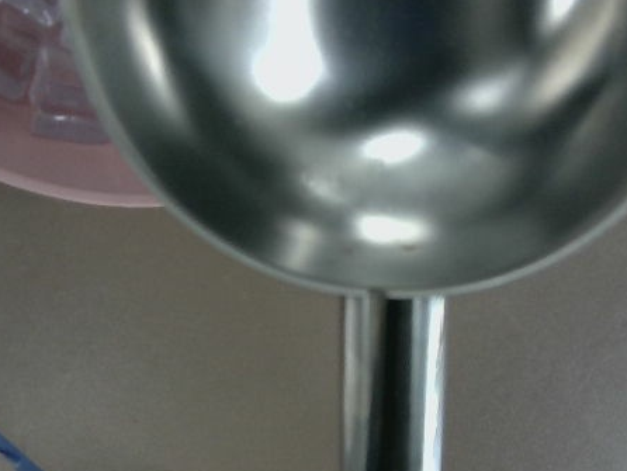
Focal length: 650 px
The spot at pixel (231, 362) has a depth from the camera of 31.2 centimetres.
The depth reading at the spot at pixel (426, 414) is 10.8 centimetres.
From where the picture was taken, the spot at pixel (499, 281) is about 11.5 centimetres away.
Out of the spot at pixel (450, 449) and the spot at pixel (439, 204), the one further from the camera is the spot at pixel (450, 449).
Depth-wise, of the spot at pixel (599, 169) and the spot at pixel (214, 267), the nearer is the spot at pixel (599, 169).
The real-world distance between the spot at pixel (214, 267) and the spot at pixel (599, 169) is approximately 20.1 centimetres.
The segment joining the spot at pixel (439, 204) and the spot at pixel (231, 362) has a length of 20.9 centimetres.
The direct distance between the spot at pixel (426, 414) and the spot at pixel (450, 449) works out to 25.0 centimetres.
